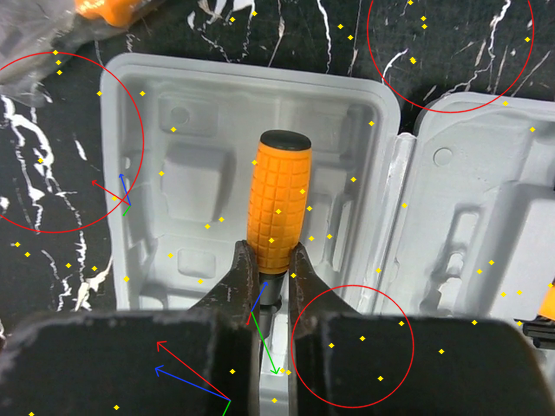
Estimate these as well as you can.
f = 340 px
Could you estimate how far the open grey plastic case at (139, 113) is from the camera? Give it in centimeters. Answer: 15.6 centimetres
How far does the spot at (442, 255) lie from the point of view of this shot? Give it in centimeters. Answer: 17.5 centimetres
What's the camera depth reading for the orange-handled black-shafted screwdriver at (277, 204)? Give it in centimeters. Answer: 12.5 centimetres
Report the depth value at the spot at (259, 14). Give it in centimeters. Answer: 14.4 centimetres
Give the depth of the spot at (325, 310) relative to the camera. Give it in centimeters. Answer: 7.9 centimetres
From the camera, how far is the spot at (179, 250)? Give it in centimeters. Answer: 18.1 centimetres
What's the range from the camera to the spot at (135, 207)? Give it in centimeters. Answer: 17.0 centimetres
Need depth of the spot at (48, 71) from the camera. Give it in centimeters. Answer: 15.2 centimetres
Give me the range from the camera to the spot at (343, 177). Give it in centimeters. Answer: 15.6 centimetres
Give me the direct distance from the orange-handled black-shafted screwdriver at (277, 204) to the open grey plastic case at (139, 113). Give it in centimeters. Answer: 8.3 centimetres
